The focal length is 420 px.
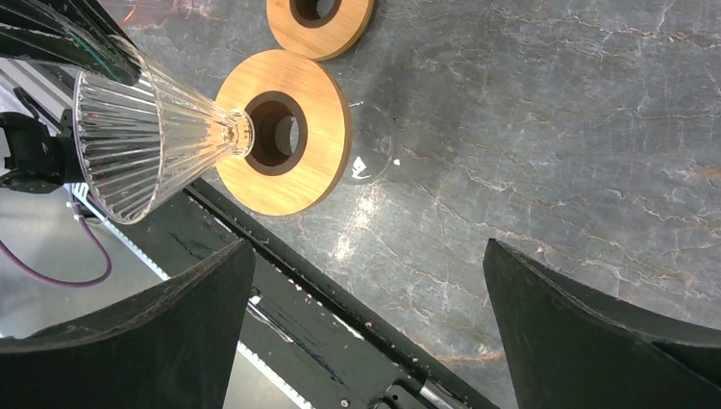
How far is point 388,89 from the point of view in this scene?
0.416m

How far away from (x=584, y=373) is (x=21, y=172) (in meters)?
0.586

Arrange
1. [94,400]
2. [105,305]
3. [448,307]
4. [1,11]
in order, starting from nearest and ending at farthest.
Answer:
[94,400] < [1,11] < [448,307] < [105,305]

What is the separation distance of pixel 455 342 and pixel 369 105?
0.254 meters

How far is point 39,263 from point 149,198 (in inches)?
25.60

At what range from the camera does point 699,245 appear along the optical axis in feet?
1.039

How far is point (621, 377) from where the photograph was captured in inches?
2.66

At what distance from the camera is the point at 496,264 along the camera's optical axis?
0.444 feet

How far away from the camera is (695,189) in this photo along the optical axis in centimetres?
31.5

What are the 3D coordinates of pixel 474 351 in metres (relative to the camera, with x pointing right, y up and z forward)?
(0.112, -0.144, 0.402)

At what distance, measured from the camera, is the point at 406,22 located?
402 millimetres

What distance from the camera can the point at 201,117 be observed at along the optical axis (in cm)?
22.1

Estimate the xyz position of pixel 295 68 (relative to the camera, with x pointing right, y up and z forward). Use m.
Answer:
(-0.045, 0.095, 0.291)

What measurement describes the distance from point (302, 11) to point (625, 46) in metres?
0.302

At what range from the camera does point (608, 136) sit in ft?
1.105

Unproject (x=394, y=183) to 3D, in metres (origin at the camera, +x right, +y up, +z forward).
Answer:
(0.035, 0.022, 0.422)

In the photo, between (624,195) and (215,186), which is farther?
(215,186)

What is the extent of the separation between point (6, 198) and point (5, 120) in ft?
1.132

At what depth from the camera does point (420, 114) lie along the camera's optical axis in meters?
0.404

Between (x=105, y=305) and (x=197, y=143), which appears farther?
(x=105, y=305)

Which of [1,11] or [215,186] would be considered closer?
[1,11]

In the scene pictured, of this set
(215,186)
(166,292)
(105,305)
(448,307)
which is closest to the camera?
(166,292)

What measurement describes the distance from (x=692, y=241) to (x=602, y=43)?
0.574 ft
